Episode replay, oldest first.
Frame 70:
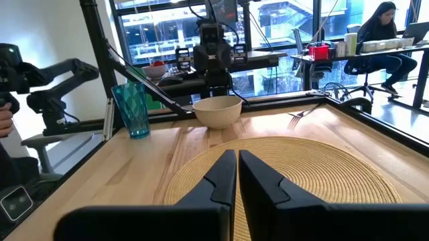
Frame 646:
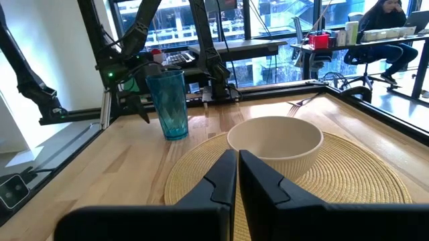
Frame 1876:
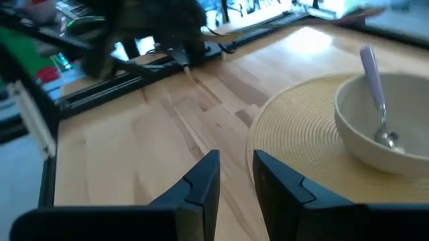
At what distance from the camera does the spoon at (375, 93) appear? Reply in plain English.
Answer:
Somewhere near 28.9 cm.
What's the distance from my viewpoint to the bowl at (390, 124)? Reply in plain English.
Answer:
Maybe 29.7 cm.
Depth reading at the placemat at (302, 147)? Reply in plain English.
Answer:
Close to 32.0 cm.
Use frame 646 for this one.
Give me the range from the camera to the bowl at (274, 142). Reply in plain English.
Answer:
39.7 cm from the camera.
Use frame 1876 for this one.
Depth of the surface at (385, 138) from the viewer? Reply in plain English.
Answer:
Maybe 28.9 cm.
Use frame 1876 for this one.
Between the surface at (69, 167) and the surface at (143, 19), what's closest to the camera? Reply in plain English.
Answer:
The closer one is the surface at (143, 19).
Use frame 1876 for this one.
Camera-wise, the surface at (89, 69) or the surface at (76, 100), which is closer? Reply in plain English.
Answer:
The surface at (89, 69) is in front.
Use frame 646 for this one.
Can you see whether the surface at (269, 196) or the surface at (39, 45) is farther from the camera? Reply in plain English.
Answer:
The surface at (39, 45) is the more distant one.
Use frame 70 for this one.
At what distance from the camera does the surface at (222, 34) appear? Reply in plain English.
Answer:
Its depth is about 56.1 cm.
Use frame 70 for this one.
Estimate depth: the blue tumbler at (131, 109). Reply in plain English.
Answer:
62.2 cm or so.
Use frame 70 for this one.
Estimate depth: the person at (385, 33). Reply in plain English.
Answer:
264.6 cm or so.
